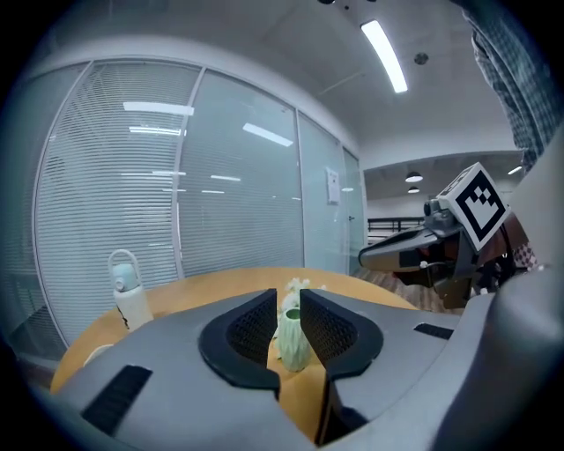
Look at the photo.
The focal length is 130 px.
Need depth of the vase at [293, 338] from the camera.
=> 0.5 ft
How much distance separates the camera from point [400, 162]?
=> 6.6 ft
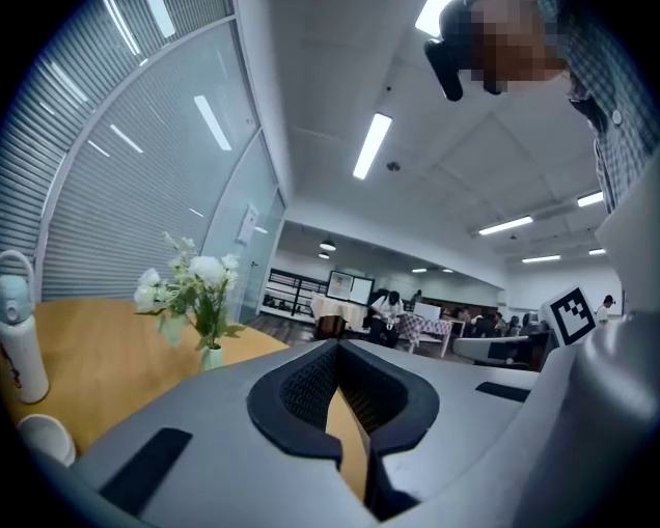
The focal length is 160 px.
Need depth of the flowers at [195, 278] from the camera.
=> 0.7 ft
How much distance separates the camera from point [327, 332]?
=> 8.7 ft
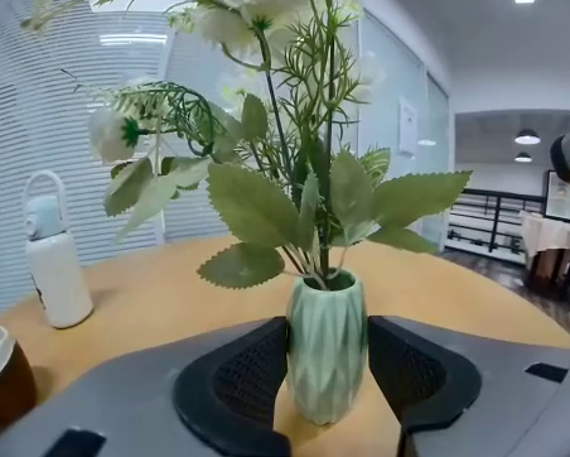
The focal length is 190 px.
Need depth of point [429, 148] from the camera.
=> 5.1 ft
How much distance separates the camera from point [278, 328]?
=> 0.3 ft
